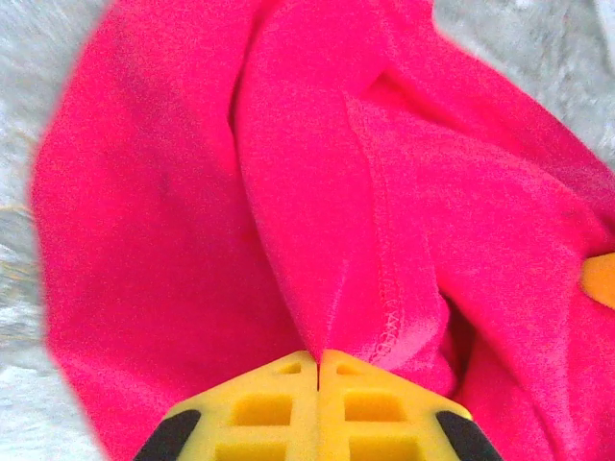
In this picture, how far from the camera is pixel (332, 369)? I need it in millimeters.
I'd estimate 79 mm.
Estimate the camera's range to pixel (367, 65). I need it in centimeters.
The camera is 21.6 cm from pixel (367, 65).
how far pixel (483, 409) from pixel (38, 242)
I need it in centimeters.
I get 21.7 cm.
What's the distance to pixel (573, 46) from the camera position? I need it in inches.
Roughly 13.3 in from the viewpoint.
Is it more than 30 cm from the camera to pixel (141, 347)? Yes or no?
no
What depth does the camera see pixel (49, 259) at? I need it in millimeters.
Roughly 154 mm from the viewpoint.
